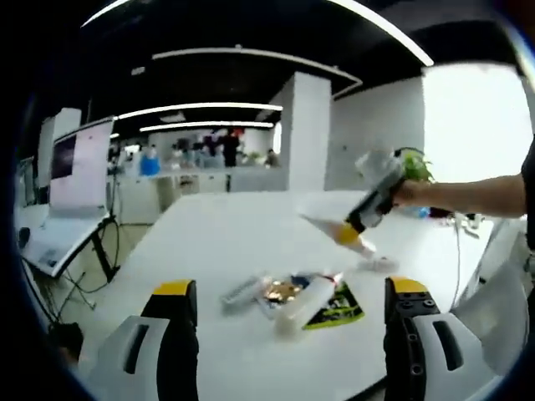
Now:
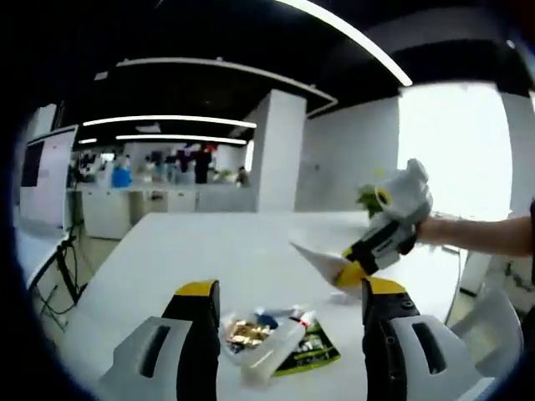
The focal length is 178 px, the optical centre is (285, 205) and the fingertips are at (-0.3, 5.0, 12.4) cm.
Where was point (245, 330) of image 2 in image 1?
[280, 288]
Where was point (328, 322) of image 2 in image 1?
[354, 284]
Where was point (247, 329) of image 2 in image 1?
[282, 288]
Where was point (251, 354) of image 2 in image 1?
[284, 310]
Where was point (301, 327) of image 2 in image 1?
[330, 287]
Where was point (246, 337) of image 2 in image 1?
[281, 295]
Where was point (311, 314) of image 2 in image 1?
[339, 276]
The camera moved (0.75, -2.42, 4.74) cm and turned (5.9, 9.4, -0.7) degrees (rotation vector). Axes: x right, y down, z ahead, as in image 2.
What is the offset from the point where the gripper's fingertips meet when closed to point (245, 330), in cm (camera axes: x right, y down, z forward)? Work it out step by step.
Same point in image 1: (280, 288)
Lens distortion: too large to triangulate
Estimated depth ≈ 24.8 cm
Right of the camera ≈ -7.0 cm
Down from the camera ≈ 21.8 cm
From the fingertips = (right, down, depth) - fingertips = (-7.0, 21.8, 24.8) - (-0.3, 5.0, 12.4) = (-6.7, 16.8, 12.4) cm
Would closing now pinch that exact spot? no
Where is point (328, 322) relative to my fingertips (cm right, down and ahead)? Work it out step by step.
Same point in image 1: (354, 284)
Lens distortion: too large to triangulate
Estimated depth ≈ 28.8 cm
Right of the camera ≈ 8.4 cm
Down from the camera ≈ 23.2 cm
From the fingertips = (right, down, depth) - fingertips = (8.4, 23.2, 28.8) - (-0.3, 5.0, 12.4) = (8.7, 18.2, 16.4) cm
Would closing now pinch that exact spot? no
